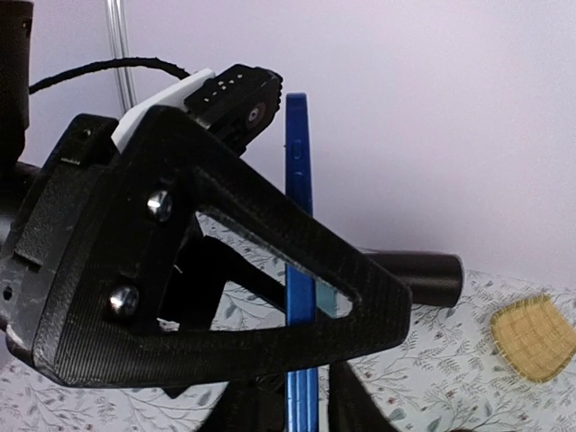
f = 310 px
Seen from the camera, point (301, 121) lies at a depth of 3.6 inches.
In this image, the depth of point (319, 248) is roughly 2.6 inches.
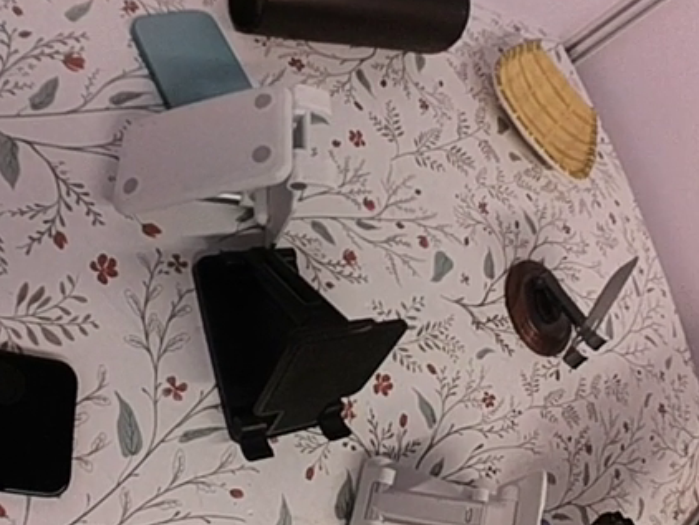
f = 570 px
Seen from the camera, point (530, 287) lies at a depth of 19.5 inches.
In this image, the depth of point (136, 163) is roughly 12.1 inches.
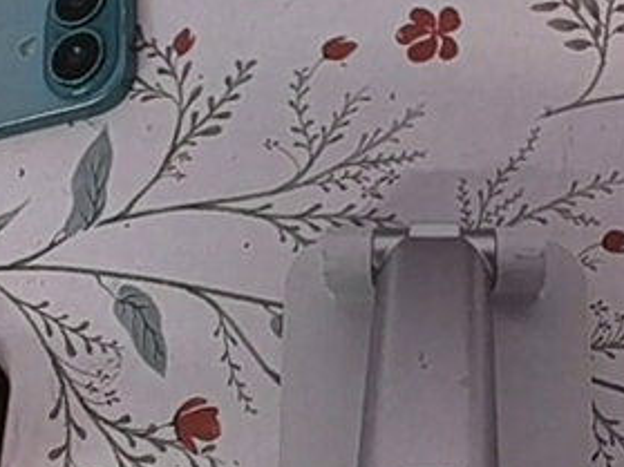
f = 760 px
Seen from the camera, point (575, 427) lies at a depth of 6.1 inches.
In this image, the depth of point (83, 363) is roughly 7.1 inches.
